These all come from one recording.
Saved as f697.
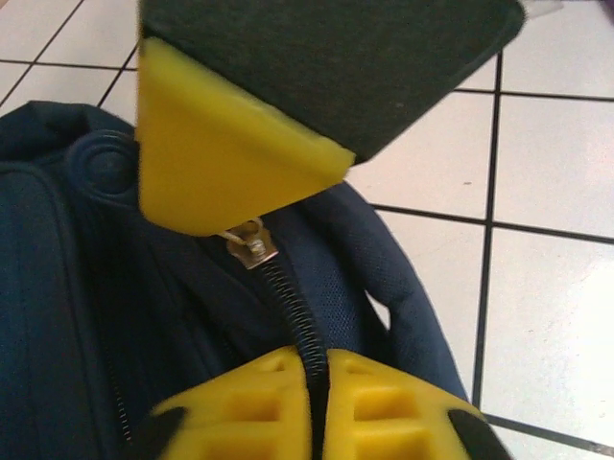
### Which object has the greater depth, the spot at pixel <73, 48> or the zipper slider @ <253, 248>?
Of the two, the spot at pixel <73, 48> and the zipper slider @ <253, 248>, the farther is the spot at pixel <73, 48>.

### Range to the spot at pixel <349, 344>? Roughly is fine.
In this image, the depth of the spot at pixel <349, 344> is roughly 4in.

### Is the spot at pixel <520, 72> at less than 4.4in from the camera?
No

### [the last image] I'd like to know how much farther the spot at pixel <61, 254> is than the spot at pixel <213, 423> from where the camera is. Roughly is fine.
The front-to-back separation from the spot at pixel <213, 423> back to the spot at pixel <61, 254> is 3in.

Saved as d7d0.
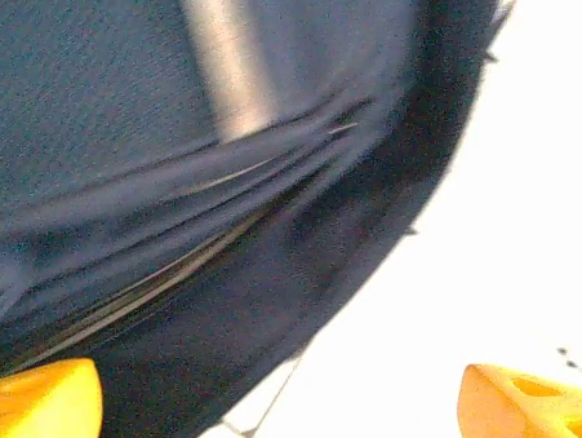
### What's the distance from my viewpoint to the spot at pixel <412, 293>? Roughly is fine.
The spot at pixel <412, 293> appears at a camera distance of 8in.

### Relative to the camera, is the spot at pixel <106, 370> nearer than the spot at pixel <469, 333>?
Yes

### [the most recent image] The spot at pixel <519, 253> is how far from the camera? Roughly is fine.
The distance between the lens and the spot at pixel <519, 253> is 9in.

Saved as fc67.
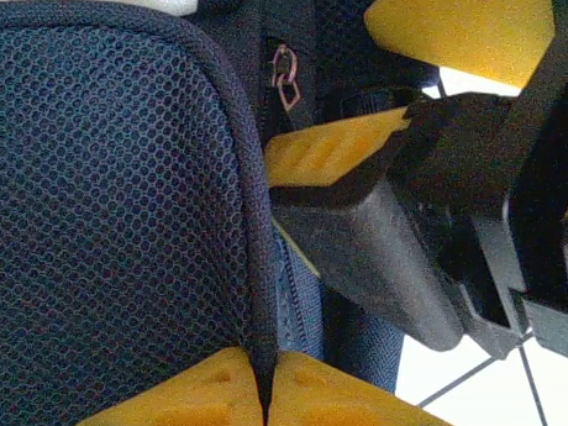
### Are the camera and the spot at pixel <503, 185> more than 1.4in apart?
Yes

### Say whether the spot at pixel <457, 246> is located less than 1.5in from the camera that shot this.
No

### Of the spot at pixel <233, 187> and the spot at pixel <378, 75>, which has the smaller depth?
The spot at pixel <233, 187> and the spot at pixel <378, 75> differ in depth, and the closer of them is the spot at pixel <233, 187>.

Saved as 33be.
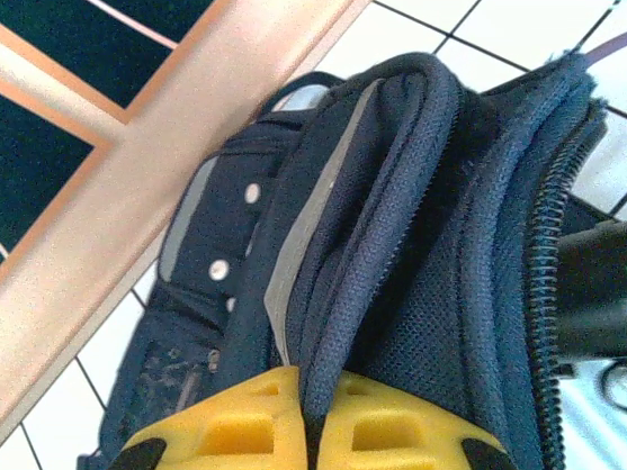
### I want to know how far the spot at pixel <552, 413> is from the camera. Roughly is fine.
The camera sees the spot at pixel <552, 413> at a depth of 3in.

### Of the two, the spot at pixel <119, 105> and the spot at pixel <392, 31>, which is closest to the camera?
Looking at the spot at pixel <119, 105> and the spot at pixel <392, 31>, what sits nearer the lens is the spot at pixel <119, 105>.

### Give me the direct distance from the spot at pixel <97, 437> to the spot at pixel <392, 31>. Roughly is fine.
The real-world distance between the spot at pixel <97, 437> and the spot at pixel <392, 31> is approximately 20in.

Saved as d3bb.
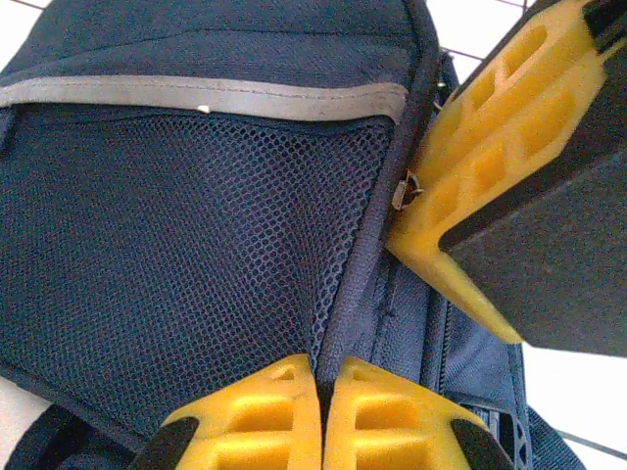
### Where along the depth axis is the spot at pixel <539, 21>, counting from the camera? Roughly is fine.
The camera is separated from the spot at pixel <539, 21> by 3in.

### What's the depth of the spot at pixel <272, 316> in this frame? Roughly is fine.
Seen from the camera, the spot at pixel <272, 316> lies at a depth of 4in.

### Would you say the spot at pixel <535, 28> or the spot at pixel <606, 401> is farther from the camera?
Comparing the spot at pixel <535, 28> with the spot at pixel <606, 401>, the object at greater depth is the spot at pixel <606, 401>.

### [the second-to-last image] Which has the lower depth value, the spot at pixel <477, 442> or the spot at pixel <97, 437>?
Comparing how far the spot at pixel <477, 442> and the spot at pixel <97, 437> are from the camera, the nearer is the spot at pixel <477, 442>.

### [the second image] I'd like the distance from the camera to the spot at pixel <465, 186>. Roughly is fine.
The depth at the spot at pixel <465, 186> is 9in.

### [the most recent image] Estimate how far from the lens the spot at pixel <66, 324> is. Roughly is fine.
The camera's distance to the spot at pixel <66, 324> comes out to 5in.

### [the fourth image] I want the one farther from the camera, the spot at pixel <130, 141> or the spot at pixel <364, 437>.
Looking at the spot at pixel <130, 141> and the spot at pixel <364, 437>, the one further back is the spot at pixel <130, 141>.

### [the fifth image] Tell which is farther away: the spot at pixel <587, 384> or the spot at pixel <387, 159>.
In terms of distance to the camera, between the spot at pixel <587, 384> and the spot at pixel <387, 159> the larger belongs to the spot at pixel <587, 384>.

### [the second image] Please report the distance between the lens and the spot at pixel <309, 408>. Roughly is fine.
The z-distance from the camera to the spot at pixel <309, 408> is 7in.

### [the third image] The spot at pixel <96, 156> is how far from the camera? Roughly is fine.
The spot at pixel <96, 156> is at a depth of 4in.

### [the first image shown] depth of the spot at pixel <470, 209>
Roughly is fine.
Measured from the camera, the spot at pixel <470, 209> is 8in away.

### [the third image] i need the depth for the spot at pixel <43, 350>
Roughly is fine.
Looking through the camera, the spot at pixel <43, 350> is about 4in away.

